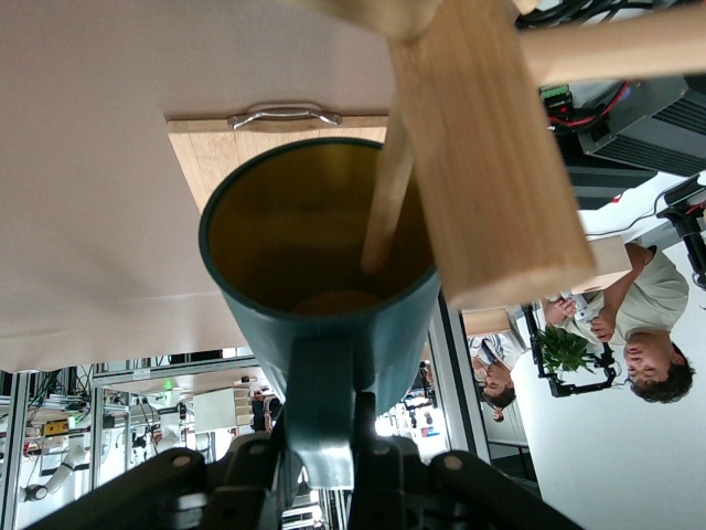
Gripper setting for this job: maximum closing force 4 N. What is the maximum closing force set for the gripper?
The maximum closing force is set to 4 N.

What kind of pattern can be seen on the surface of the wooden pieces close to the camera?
They have a pale, natural wood grain with fine streaks.

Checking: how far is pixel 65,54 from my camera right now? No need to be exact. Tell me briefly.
Pixel 65,54 lies at roughly 342 mm from the camera.

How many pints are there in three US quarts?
There are six US pints in three US quarts.

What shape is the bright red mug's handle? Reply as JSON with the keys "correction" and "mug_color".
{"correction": "The mug is not bright red.", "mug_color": "dark teal"}

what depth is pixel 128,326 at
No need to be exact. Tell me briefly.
Relative to the camera, pixel 128,326 sits at a depth of 1159 mm.

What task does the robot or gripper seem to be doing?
Handling a mug by its handle

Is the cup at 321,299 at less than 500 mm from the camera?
Yep

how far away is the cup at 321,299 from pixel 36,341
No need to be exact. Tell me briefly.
The direct distance between pixel 36,341 and the cup at 321,299 works out to 1291 mm.

